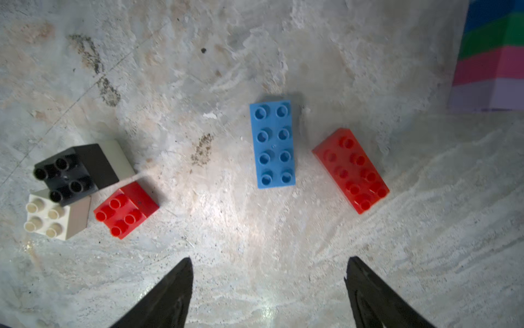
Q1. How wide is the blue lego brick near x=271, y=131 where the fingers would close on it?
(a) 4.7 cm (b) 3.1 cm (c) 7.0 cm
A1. (b)

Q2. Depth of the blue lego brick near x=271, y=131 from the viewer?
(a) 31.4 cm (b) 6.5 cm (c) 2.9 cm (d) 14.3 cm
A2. (d)

